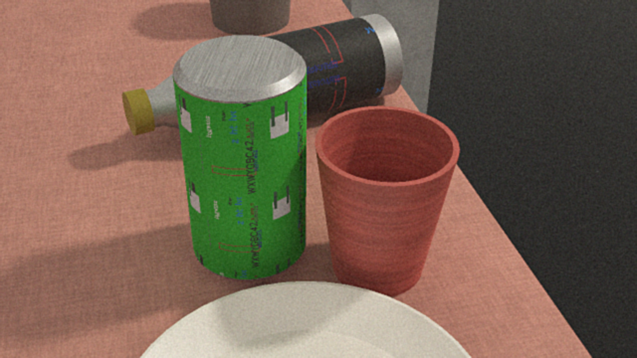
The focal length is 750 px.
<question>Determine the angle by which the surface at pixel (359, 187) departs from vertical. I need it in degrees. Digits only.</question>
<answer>6</answer>
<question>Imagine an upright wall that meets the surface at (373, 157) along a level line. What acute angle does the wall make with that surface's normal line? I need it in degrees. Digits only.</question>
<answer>82</answer>
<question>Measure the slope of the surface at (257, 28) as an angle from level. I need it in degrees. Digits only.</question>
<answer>86</answer>
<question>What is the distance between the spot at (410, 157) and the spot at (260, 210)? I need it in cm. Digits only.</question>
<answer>9.1</answer>
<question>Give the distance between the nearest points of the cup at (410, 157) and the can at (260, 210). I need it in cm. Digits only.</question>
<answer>0.6</answer>
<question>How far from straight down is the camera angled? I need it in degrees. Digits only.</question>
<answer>54</answer>
